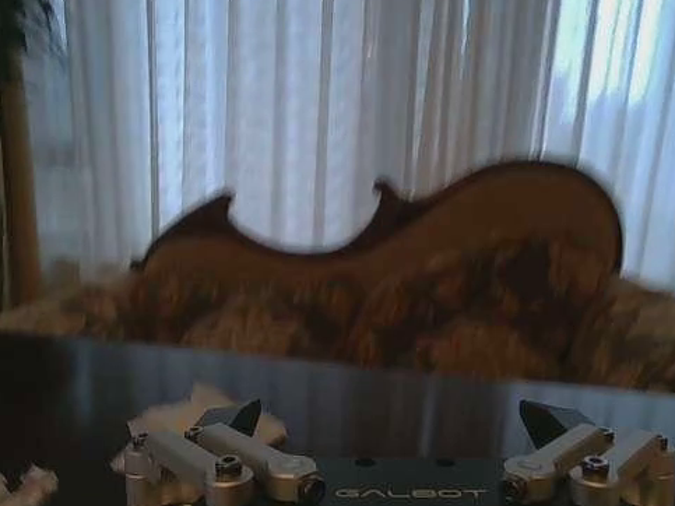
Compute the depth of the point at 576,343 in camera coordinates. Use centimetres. 149.7
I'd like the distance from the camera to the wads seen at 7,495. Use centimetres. 37.2
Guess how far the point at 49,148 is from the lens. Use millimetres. 2651
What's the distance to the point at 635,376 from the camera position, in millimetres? 1136
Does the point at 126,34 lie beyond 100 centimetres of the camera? Yes.
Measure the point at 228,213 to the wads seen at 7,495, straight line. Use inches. 63.5
